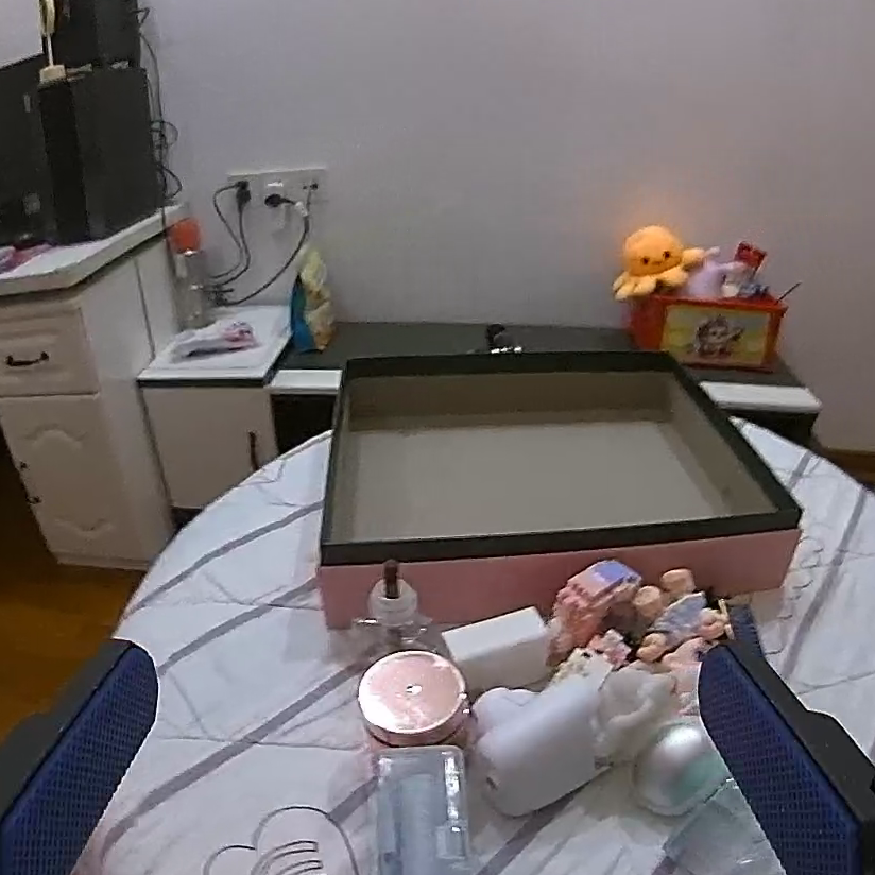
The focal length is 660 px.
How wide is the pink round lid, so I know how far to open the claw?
0.04 m
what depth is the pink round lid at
0.26 m
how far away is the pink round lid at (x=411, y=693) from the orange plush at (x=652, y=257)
1.26 m
